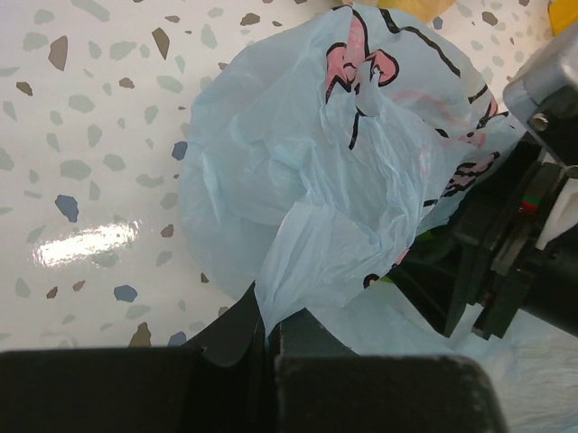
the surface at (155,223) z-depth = 0.261 meters
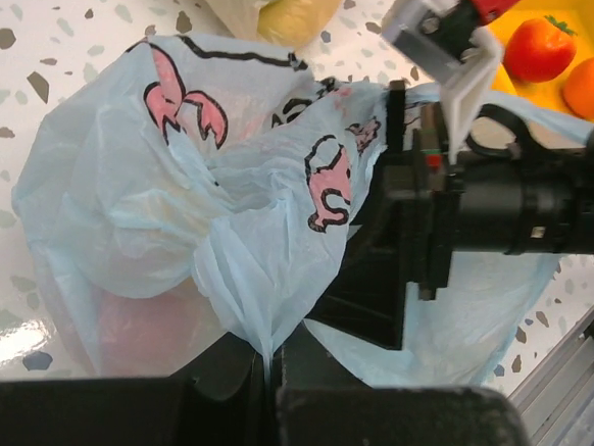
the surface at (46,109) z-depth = 0.295 meters
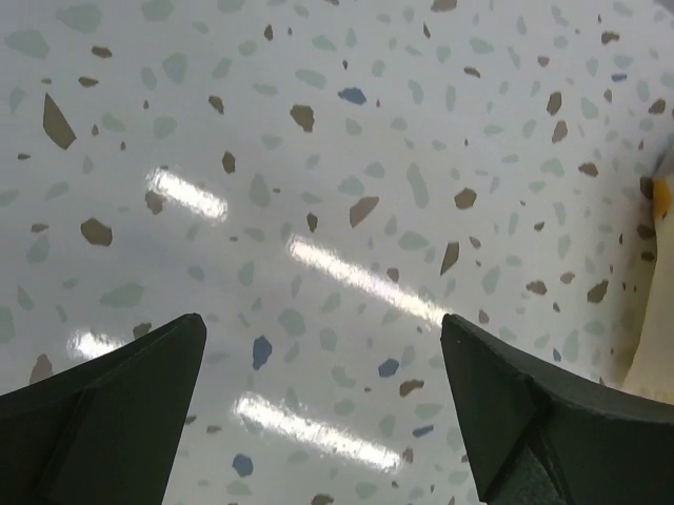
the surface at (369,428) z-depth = 0.282 meters
